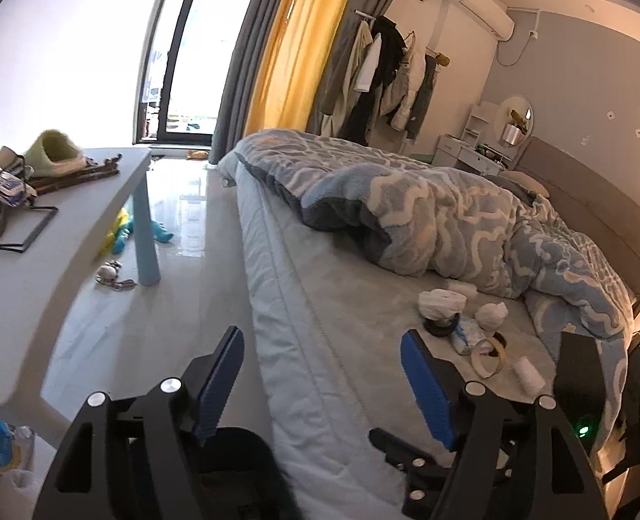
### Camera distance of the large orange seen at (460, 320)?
not in this picture

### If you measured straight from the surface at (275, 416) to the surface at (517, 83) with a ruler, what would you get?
around 296.8 centimeters

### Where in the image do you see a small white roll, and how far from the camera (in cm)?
(530, 374), 28.0 centimeters

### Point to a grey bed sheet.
(332, 323)

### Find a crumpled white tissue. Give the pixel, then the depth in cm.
(440, 301), 33.8 centimeters

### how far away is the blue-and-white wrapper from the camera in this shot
around 33.3 centimeters

